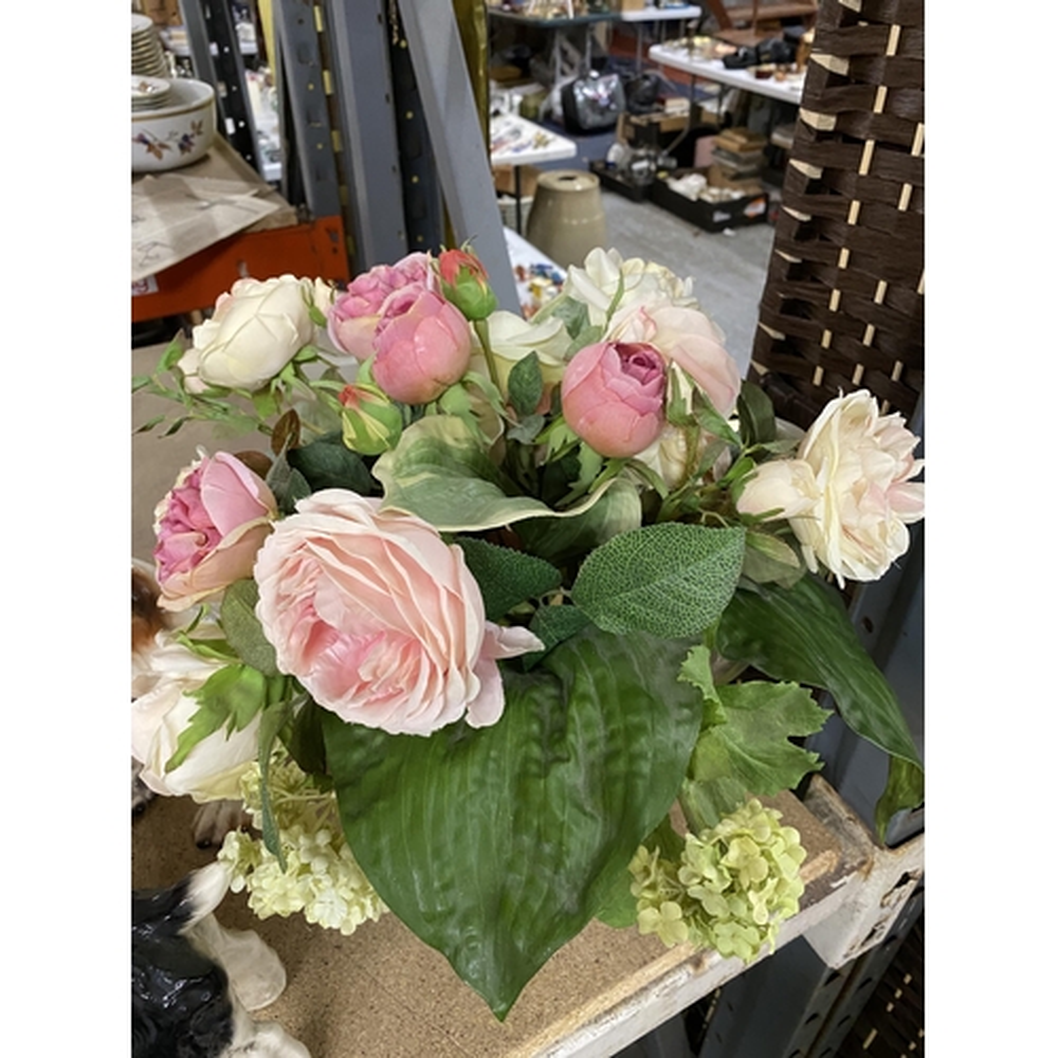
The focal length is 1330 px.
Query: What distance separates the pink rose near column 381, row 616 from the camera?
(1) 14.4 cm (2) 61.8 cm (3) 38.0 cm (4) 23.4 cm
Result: 2
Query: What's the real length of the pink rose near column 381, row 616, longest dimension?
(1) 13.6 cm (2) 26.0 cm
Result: 1
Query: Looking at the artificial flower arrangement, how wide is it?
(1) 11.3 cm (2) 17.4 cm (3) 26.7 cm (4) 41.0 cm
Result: 4
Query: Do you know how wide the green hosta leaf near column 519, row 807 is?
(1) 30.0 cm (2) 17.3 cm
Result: 2
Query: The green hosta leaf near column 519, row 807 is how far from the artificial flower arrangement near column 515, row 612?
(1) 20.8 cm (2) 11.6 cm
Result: 2
